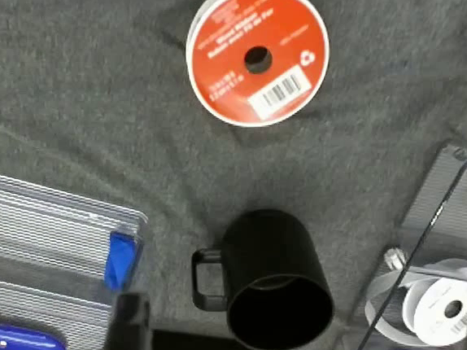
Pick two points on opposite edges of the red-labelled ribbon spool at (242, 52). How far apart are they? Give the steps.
Physical size: about 10.1 cm
Endpoints: (185, 52), (329, 52)
Size in the image = 329 - 185 = 144 px
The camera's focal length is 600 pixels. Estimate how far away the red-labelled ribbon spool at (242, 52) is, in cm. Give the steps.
Distance from the camera = focal length * physical size / size in the image = 600 * 10.1 / 144 = 42.1 cm
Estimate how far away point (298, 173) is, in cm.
50.9
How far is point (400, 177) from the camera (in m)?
0.52
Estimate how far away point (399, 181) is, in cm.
51.8
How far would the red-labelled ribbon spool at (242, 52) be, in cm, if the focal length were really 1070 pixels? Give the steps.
Distance from the camera = focal length * physical size / size in the image = 1070 * 10.1 / 144 = 75.0 cm
